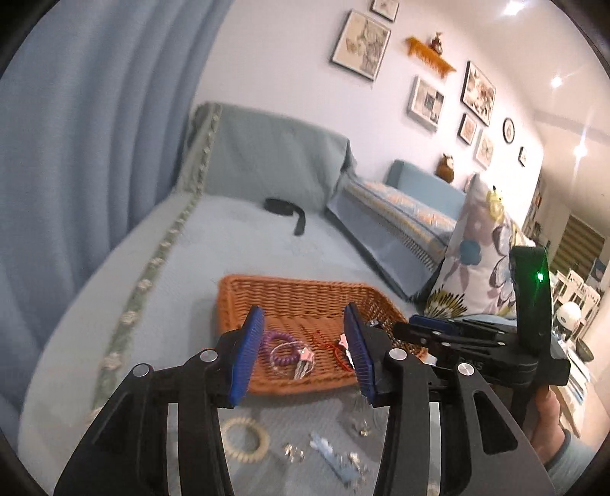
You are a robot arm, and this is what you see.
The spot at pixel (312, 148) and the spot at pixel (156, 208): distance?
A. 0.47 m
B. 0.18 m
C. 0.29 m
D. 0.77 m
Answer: D
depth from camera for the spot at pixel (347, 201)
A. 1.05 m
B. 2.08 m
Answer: A
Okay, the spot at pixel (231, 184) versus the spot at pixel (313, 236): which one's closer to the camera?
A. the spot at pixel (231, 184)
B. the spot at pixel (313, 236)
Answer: B
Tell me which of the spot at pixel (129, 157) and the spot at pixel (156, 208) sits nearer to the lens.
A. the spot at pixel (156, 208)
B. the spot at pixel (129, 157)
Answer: B
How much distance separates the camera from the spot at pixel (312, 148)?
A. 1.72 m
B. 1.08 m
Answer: B
